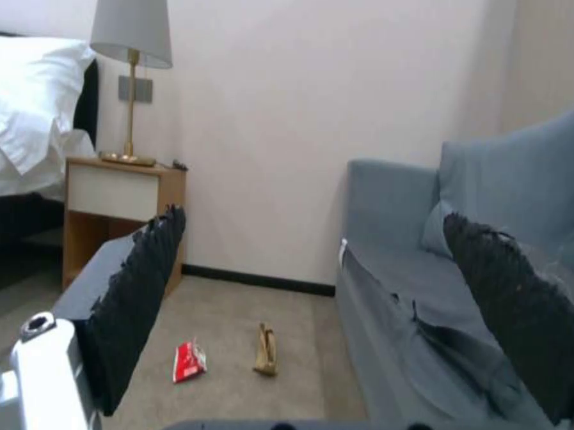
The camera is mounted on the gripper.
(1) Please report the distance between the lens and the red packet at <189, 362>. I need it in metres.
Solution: 0.987 metres
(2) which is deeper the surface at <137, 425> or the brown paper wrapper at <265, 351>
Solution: The brown paper wrapper at <265, 351>
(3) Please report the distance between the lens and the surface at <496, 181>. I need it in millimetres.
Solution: 1166 millimetres
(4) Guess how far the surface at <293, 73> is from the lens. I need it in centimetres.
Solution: 163.8 centimetres
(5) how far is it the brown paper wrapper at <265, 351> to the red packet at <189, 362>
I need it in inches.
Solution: 10.0 inches
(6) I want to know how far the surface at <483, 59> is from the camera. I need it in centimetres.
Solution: 161.1 centimetres
